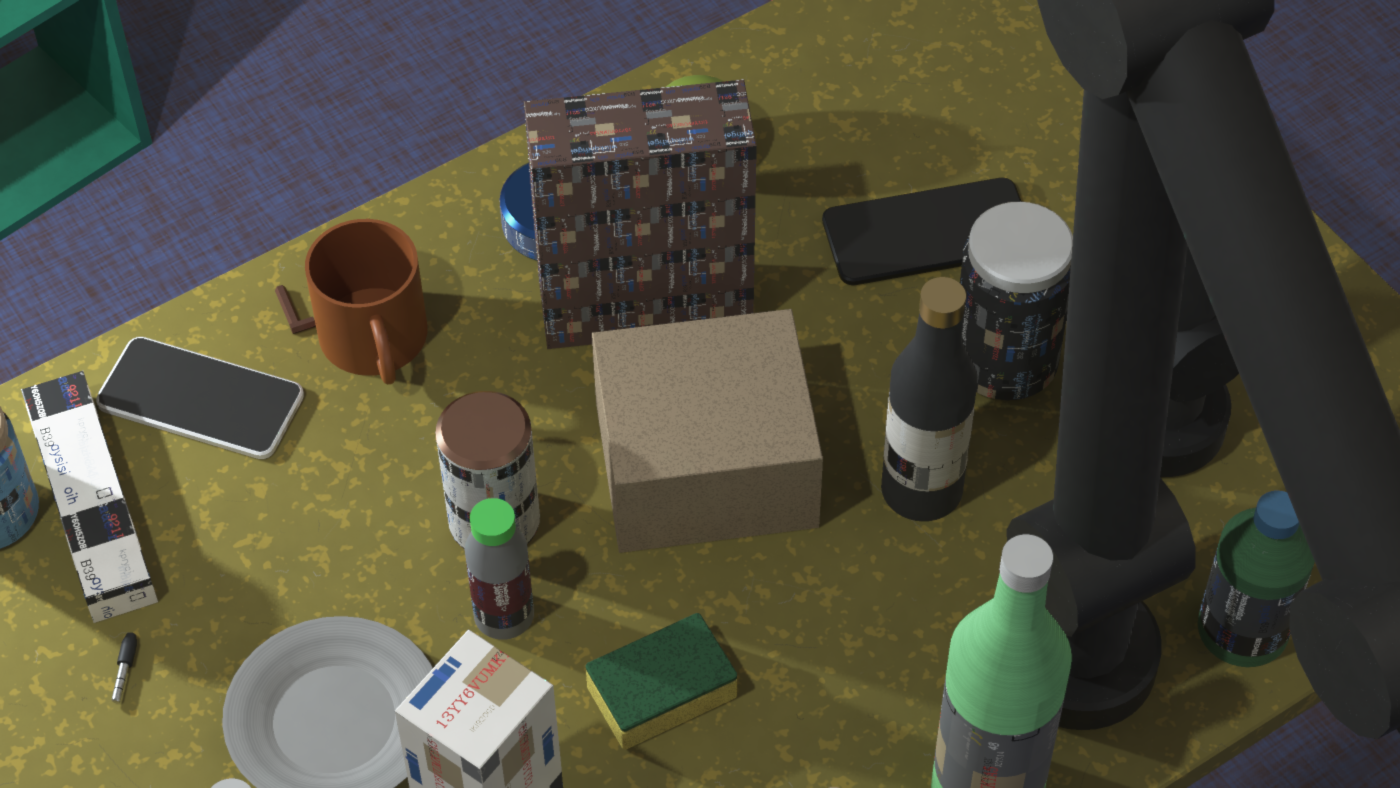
Question: How far from the camera would you say the phone at (909, 230) is? Report lengths in metres.
Answer: 2.14

Question: Given 4 meters, is the can at (487, 460) nearer the camera than that? Reply YES or NO.
Answer: YES

Question: How far off is pixel (13, 493) from whoever took this picture? Report lengths in metres.
Answer: 1.95

Question: depth of the sponge at (661, 680)
Report lengths in metres.
Answer: 1.89

Question: The mug at (365, 278) — depth? Report lengths in metres.
Answer: 2.11

Question: If I'm looking through this camera, how far away is pixel (1219, 612)? Report lengths in metres.
Answer: 1.89

Question: How much distance separates the camera from pixel (846, 280)? Report lengths in metres.
Answer: 2.12

Question: Say how far the mug at (365, 278) is from the phone at (909, 230). Report lengths in metres.
Answer: 0.42

